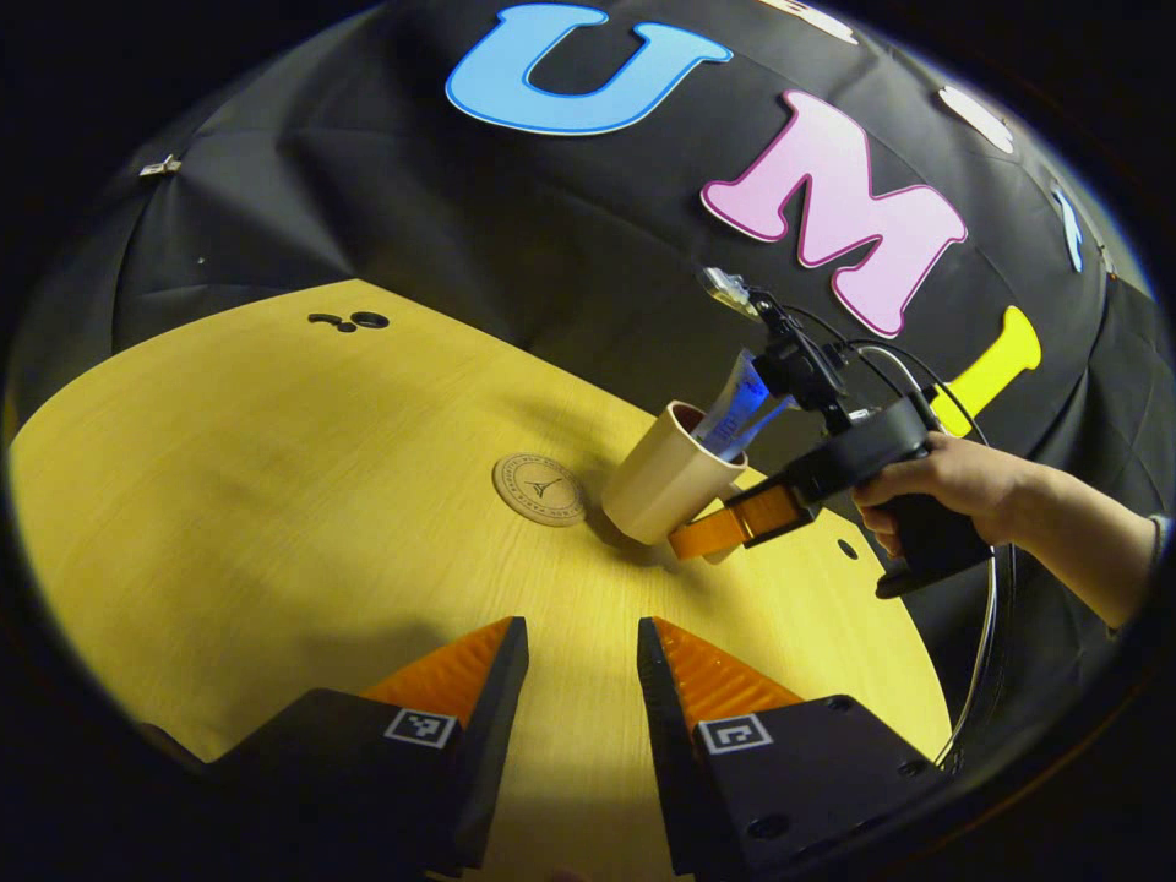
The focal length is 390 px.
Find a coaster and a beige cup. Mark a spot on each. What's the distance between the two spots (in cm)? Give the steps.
Coaster: pixel (535, 482), depth ≈ 34.0 cm
Beige cup: pixel (671, 475), depth ≈ 27.5 cm
Offset across the image ≈ 10.7 cm
Depth offset = 34.0 - 27.5 = 6.5 cm
Straight-line distance = √(offset across the image² + depth offset²) = √(10.7² + 6.5²) = 12.5 cm
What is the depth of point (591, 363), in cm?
56.1
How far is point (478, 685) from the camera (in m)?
0.092
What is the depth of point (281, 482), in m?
0.200
